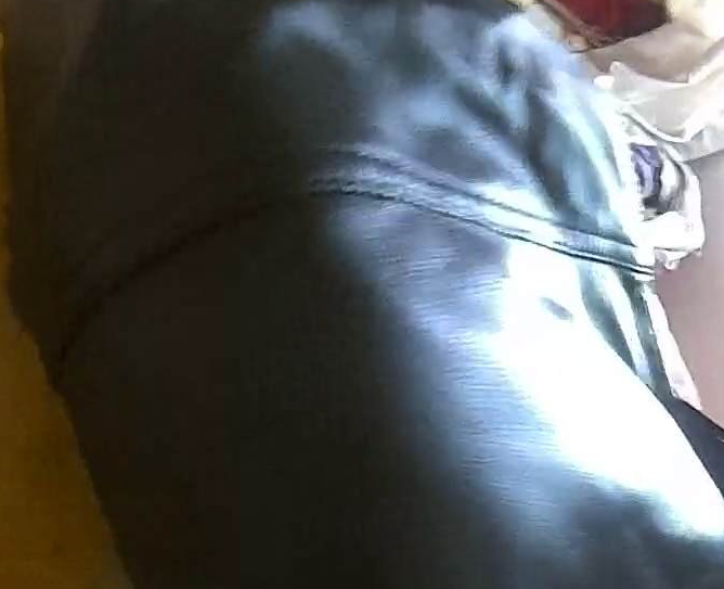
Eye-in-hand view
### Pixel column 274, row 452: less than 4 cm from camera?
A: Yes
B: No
B: No

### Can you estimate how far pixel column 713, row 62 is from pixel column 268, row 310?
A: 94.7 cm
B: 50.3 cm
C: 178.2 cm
C: 178.2 cm

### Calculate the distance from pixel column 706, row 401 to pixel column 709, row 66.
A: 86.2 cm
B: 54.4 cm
A: 86.2 cm

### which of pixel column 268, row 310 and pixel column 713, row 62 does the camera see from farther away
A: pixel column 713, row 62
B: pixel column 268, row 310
A: pixel column 713, row 62

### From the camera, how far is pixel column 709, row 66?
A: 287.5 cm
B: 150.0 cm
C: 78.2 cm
B: 150.0 cm

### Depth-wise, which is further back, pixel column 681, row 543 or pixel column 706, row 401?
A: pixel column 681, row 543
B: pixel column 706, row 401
B: pixel column 706, row 401

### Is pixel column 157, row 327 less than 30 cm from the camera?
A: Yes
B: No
A: Yes

